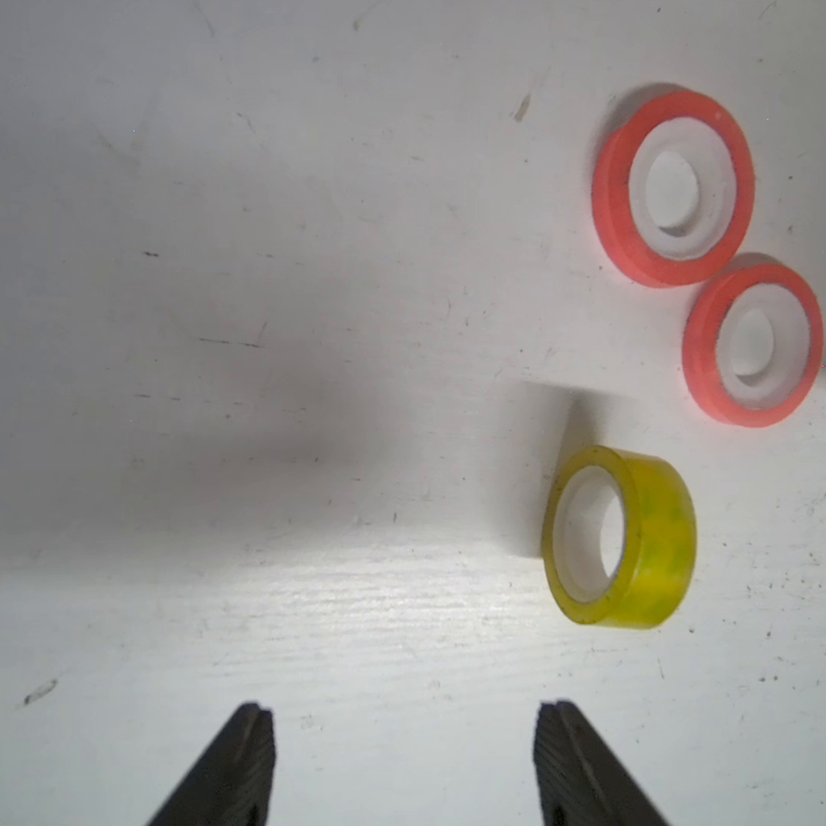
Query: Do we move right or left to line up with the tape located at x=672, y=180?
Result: Right.
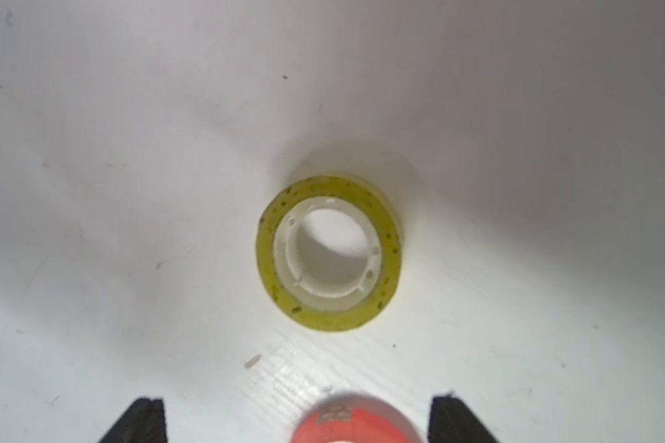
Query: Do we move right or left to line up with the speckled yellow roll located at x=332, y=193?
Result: Right.
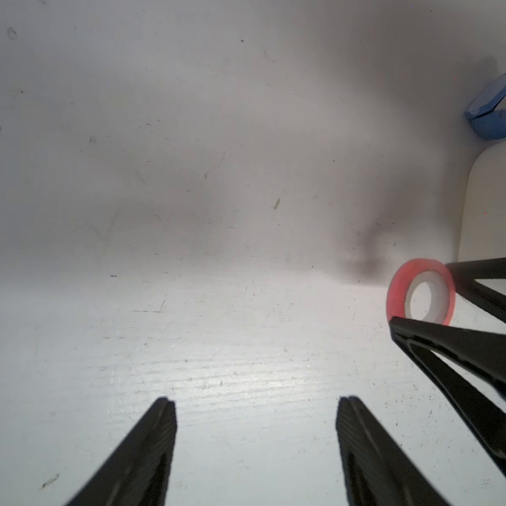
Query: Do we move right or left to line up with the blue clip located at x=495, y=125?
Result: Right.
